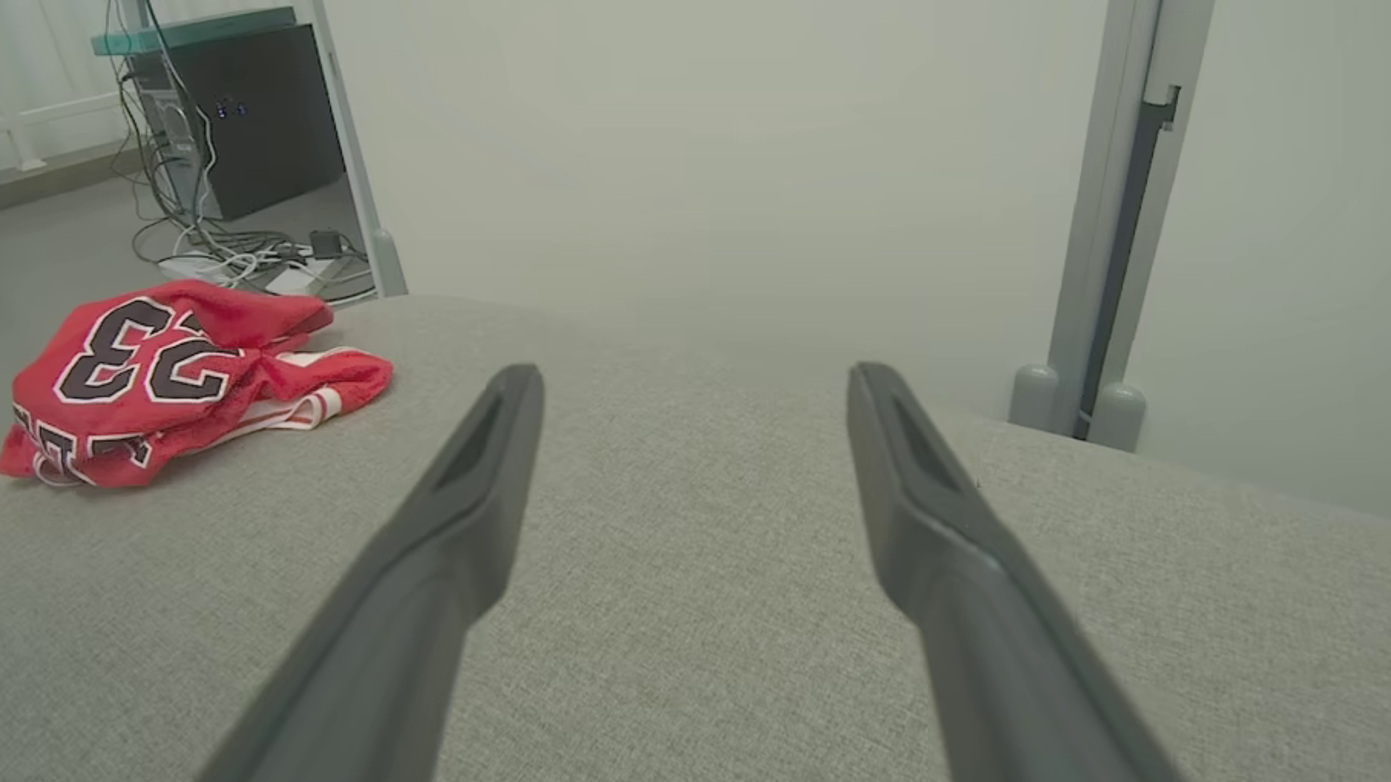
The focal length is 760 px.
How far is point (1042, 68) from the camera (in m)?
0.617
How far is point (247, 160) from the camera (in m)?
2.227
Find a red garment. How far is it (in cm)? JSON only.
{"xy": [174, 371], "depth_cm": 42.7}
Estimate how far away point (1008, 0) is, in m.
0.610
